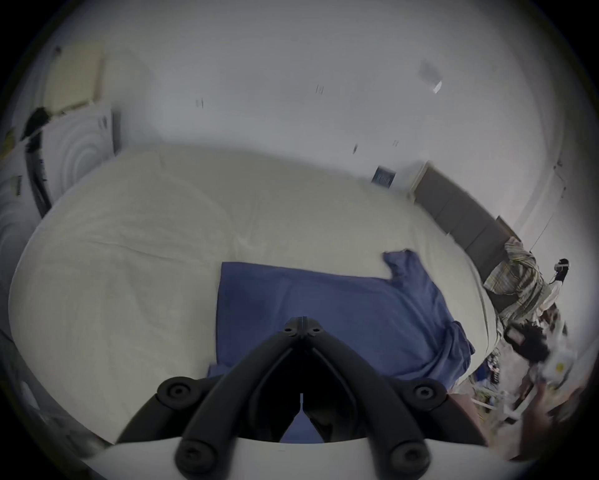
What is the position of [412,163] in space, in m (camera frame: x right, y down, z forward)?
(0.850, -0.577, 1.086)

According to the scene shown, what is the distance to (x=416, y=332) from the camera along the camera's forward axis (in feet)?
1.108

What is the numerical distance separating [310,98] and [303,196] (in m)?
0.626

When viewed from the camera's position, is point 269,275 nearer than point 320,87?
Yes

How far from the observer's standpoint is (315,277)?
0.379m

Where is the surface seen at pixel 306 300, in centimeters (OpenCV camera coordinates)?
(1.3, 11.5, 33.1)

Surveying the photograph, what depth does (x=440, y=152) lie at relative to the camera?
1014 millimetres

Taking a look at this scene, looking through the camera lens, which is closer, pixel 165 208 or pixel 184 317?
pixel 184 317

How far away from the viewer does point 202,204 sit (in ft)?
1.437

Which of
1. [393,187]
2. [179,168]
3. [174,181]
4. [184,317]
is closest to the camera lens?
[184,317]

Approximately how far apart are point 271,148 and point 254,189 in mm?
516

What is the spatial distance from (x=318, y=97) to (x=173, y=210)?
36.14 inches

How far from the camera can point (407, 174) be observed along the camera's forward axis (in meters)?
1.145

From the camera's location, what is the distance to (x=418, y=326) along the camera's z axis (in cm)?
35.3

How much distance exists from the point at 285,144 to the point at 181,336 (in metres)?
1.023

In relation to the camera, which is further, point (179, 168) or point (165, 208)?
point (179, 168)

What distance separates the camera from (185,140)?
811 mm

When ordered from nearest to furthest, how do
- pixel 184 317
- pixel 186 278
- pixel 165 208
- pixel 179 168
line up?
pixel 184 317 → pixel 186 278 → pixel 165 208 → pixel 179 168

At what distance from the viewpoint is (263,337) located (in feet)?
0.837

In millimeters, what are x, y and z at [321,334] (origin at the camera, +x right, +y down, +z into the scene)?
(12, 50, 85)

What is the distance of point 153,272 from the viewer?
0.856 ft

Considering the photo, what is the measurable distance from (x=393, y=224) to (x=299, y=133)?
71.2 cm

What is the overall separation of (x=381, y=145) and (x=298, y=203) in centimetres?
84.0
